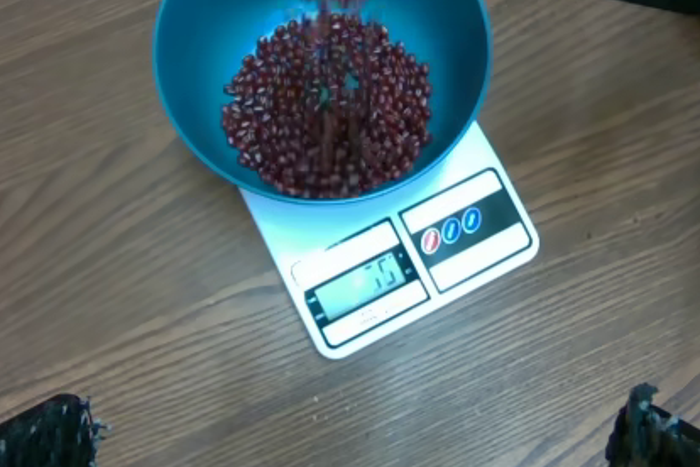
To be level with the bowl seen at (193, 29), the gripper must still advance 0.245 m.
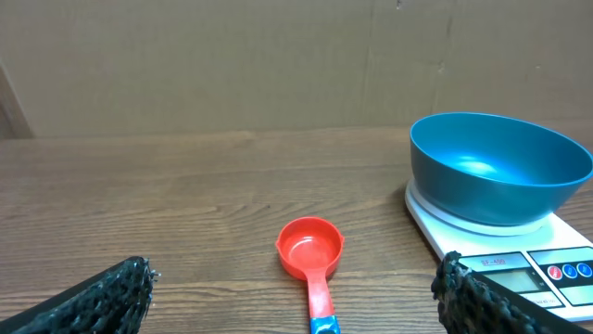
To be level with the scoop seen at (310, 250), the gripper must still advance 0.176 m.
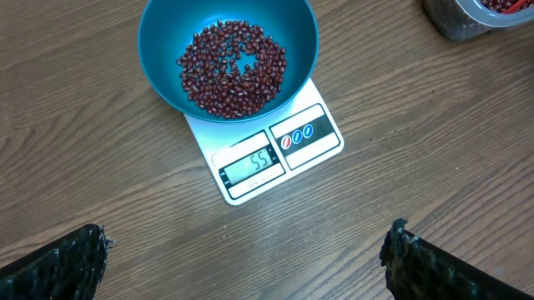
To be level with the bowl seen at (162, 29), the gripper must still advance 0.248 m.
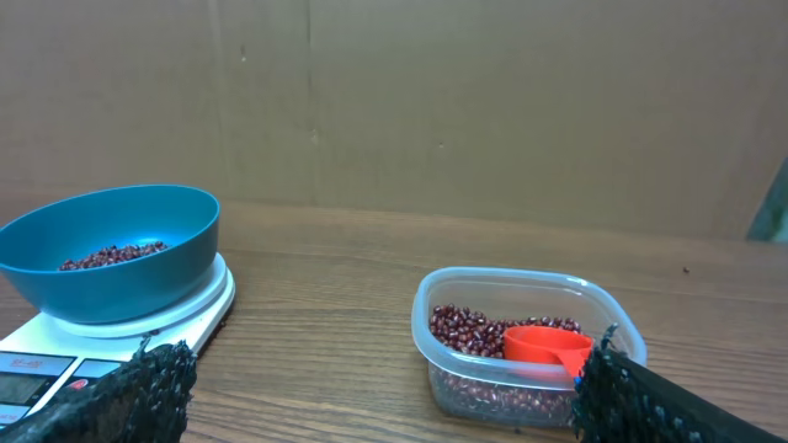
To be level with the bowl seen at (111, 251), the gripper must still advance 0.268 m.
